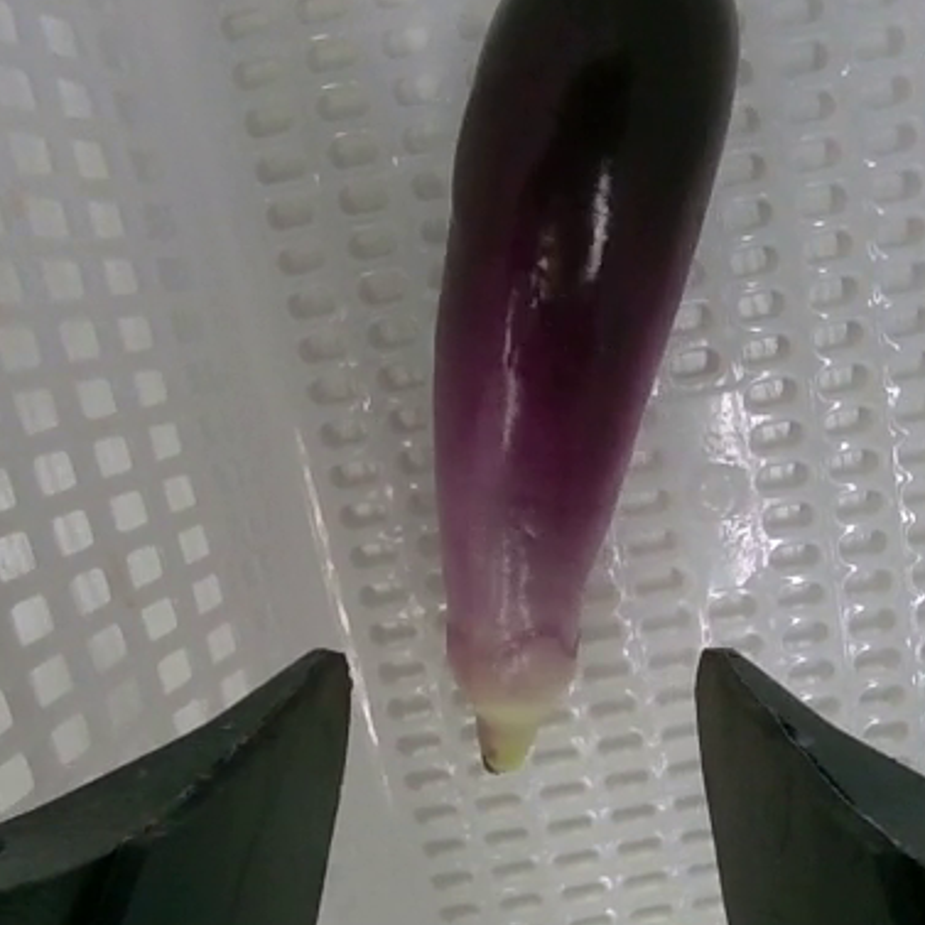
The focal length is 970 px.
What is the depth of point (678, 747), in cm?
23.2
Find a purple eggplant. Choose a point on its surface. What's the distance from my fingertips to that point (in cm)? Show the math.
Where the fingertips would meet: pixel (520, 669), depth ≈ 14.9 cm
Purple eggplant: pixel (597, 118), depth ≈ 15.3 cm
Ahead = object depth − fingertip depth = 15.3 − 14.9 = 0.4 cm
Right of the fingertips ≈ 1.2 cm
Down from the fingertips ≈ -8.7 cm
Distance = √(ahead² + right² + down²) = √(0.4² + 1.2² + (-8.7)²) = 8.8 cm
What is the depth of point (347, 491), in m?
0.218
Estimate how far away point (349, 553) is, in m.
0.222
